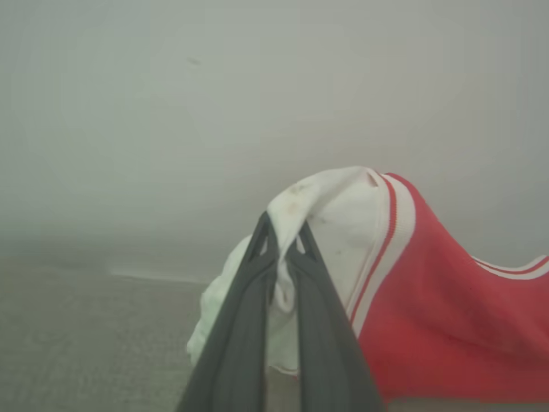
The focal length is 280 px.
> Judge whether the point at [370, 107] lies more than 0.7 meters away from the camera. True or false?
False.
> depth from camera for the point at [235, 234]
~40.8 centimeters.
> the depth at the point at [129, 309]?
~24.7 centimeters.
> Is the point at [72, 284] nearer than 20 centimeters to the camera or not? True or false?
False.
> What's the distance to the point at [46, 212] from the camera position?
~40.8 centimeters.
